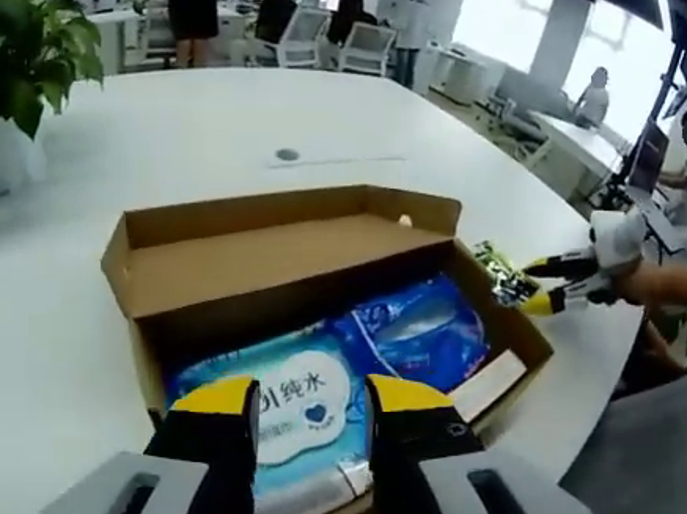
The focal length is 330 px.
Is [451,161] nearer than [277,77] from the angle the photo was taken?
Yes

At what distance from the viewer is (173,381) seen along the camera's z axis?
0.203 metres

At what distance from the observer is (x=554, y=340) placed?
377 mm

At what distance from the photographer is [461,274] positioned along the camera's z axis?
0.314m

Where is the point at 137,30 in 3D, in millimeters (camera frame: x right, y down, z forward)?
(-1819, -2019, 2032)

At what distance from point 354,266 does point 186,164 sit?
0.345 meters

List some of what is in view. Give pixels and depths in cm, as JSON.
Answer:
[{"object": "shoe box", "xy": [319, 315], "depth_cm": 26.7}, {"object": "blue pack", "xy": [343, 371], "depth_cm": 24.9}]

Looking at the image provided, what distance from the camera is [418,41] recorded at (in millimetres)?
3177

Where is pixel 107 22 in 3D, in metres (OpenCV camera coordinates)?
(-1.943, -1.942, 1.718)

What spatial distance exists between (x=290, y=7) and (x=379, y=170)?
8.108 ft

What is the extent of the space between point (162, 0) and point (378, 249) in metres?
3.022

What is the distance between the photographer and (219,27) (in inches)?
84.93

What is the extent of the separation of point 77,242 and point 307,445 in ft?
1.075

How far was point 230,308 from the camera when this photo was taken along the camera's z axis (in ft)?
0.696

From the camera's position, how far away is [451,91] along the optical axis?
14.450 feet

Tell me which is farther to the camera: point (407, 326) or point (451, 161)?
point (451, 161)

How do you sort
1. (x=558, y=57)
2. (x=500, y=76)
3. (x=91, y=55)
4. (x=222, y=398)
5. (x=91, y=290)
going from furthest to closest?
1. (x=500, y=76)
2. (x=558, y=57)
3. (x=91, y=55)
4. (x=91, y=290)
5. (x=222, y=398)

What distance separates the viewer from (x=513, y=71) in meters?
4.050
